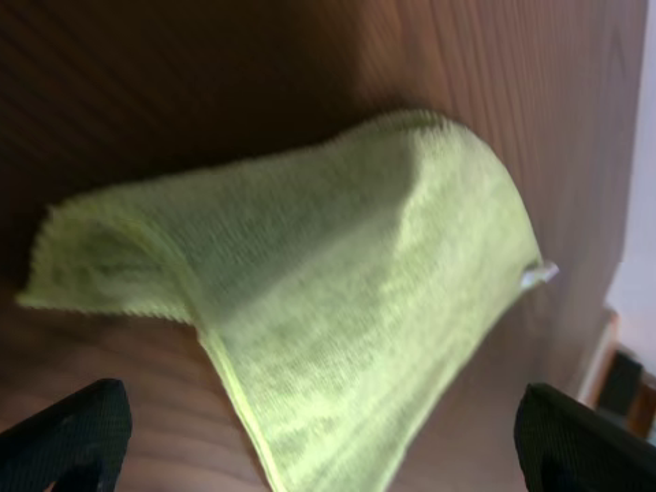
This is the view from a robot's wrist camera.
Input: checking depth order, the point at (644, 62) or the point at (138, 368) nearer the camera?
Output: point at (138, 368)
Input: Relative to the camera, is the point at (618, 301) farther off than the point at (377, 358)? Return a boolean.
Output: true
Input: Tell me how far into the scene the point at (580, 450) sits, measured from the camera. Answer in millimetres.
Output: 73
